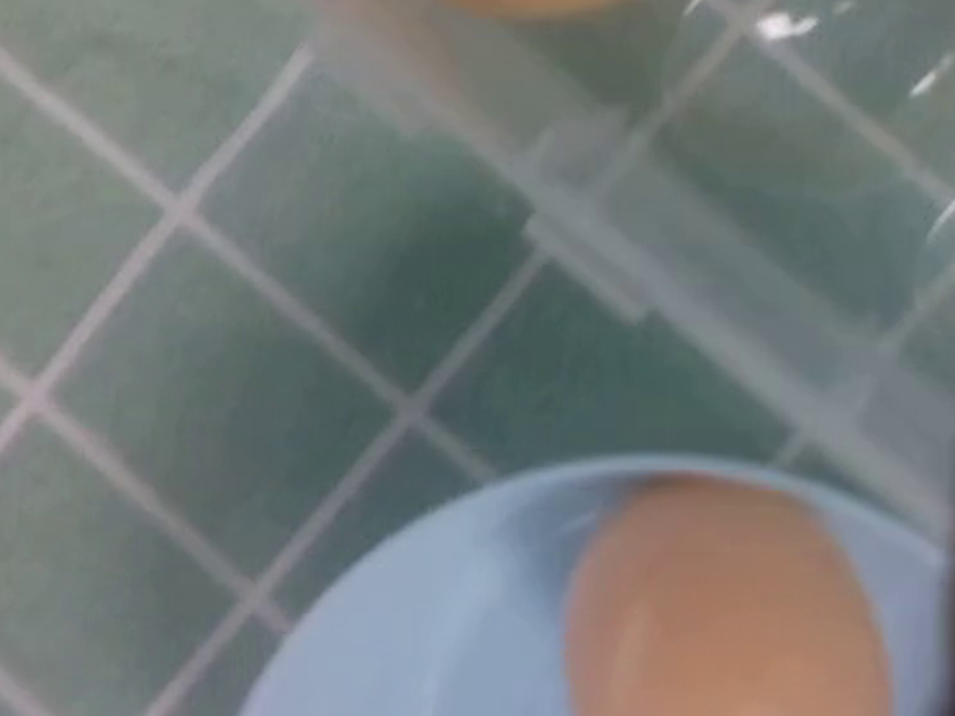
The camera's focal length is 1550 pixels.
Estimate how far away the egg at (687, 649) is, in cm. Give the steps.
Physical span: about 4.2 cm
Edge pixels: (568, 649), (884, 649)
Span in the image = 884 - 568 = 316 px
Distance = focal length * physical span / span in the image = 1550 * 4.2 / 316 = 20.6 cm
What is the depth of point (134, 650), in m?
0.26
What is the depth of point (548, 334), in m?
0.24
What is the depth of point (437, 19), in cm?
24.1
